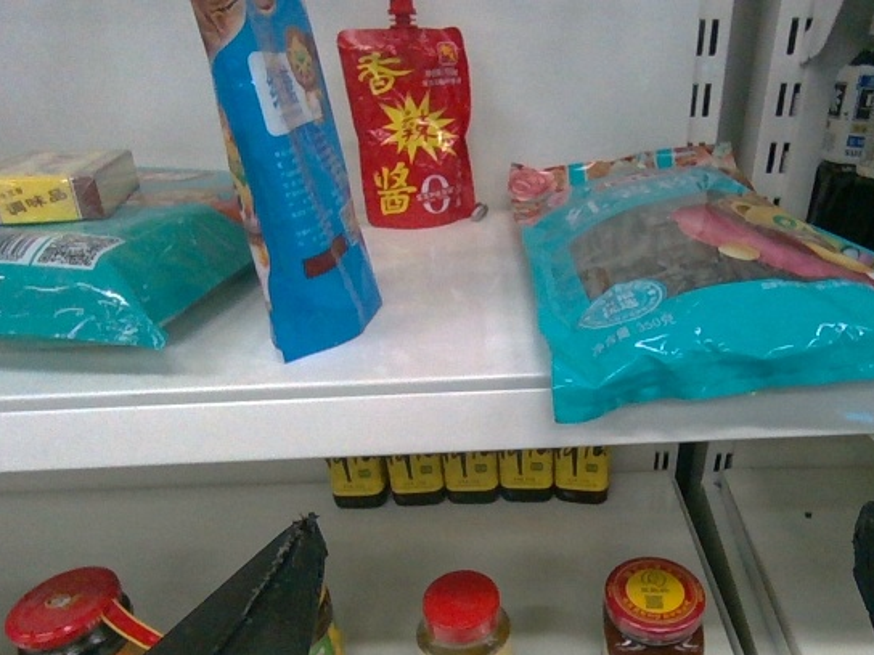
The teal snack bag near (281,143) — how far ahead of the fingertips along the approach axis? Roughly is fine. Answer: The teal snack bag near (281,143): 228 mm.
In the image seen by the wrist camera, must the arm shift upward or downward to aim at the teal snack bag near (281,143)? Answer: Shift up, then it points at the teal snack bag near (281,143).
Would you need to slide right to line up with the teal snack bag near (281,143)? Yes or no? Answer: no
